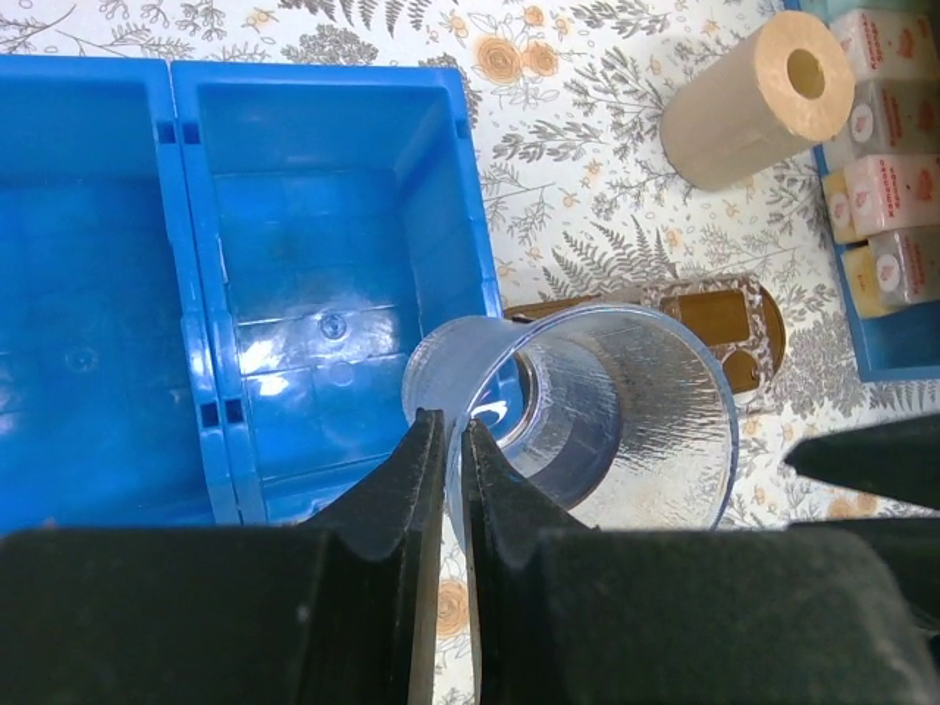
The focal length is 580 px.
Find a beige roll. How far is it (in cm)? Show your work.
Location: (774, 96)
Opposite edges: (721, 59), (793, 153)
Size in the image = √((793 - 721)² + (153 - 59)²) = 118 px
Physical size ≈ 9.4 cm
Distance = focal length × physical size / size in the image = 580 × 9.4 / 118 = 46.2 cm
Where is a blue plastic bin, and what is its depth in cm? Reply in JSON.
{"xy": [344, 241], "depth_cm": 40.5}
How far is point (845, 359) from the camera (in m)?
0.576
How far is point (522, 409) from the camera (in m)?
0.208
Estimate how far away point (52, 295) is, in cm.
34.0
